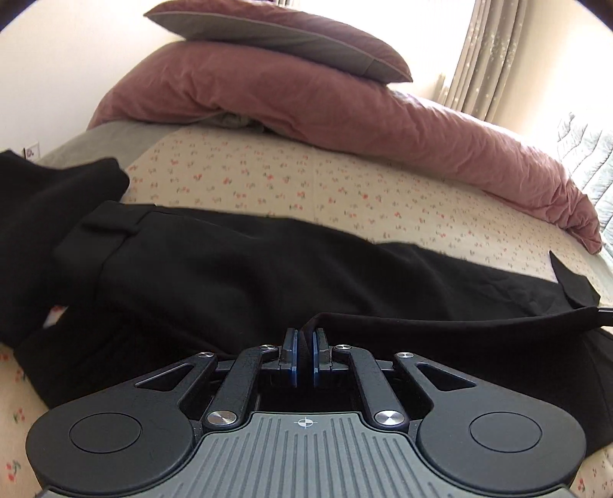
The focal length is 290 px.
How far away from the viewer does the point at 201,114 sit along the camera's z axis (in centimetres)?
50.5

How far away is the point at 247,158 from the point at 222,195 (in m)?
0.13

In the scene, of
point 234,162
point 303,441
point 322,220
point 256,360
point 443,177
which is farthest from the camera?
point 443,177

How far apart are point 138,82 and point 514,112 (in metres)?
2.69

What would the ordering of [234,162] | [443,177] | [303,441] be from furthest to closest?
[443,177] > [234,162] > [303,441]

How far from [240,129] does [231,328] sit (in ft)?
1.74

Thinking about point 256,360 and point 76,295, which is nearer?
point 256,360

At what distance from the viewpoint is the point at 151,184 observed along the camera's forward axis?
334 mm

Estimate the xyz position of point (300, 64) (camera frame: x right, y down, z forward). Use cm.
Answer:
(-1.3, -41.8, 49.0)

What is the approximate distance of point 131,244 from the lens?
0.20 metres

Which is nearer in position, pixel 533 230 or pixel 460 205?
pixel 460 205

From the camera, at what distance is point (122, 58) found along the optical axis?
0.94m

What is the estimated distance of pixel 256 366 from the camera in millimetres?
87

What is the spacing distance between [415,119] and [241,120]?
37.5 cm

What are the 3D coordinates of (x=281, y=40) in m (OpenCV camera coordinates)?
(-0.058, -0.513, 0.501)

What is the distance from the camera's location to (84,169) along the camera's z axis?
0.26m

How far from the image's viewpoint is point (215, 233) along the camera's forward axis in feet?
0.71

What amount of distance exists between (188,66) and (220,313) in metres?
0.56

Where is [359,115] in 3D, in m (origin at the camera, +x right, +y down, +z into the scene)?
(0.105, -0.299, 0.507)

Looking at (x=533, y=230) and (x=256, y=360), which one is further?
(x=533, y=230)

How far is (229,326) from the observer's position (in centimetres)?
16.5

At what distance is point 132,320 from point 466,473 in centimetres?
18.7

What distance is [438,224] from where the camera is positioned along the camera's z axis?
1.433 feet
